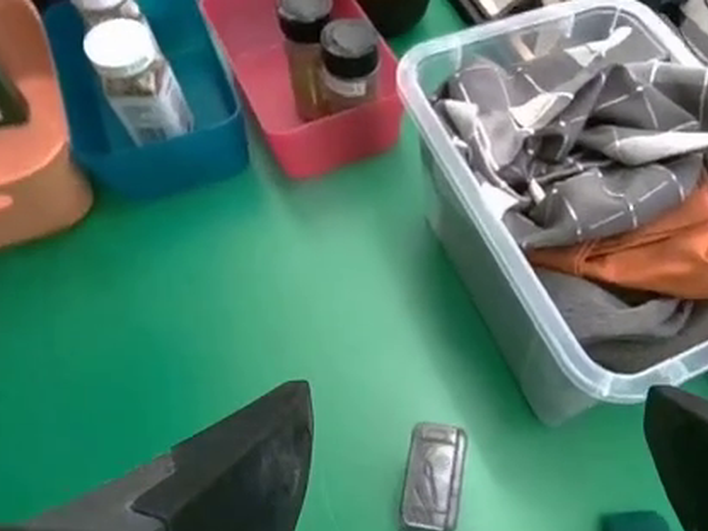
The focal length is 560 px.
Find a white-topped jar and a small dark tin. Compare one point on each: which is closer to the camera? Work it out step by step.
White-topped jar: at (137, 77), depth ≈ 40.6 cm
Small dark tin: at (434, 478), depth ≈ 30.1 cm
Depths: 30.1 < 40.6
Closer: small dark tin
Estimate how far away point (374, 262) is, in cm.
45.8
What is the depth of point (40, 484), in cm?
36.8
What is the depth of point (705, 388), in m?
0.422
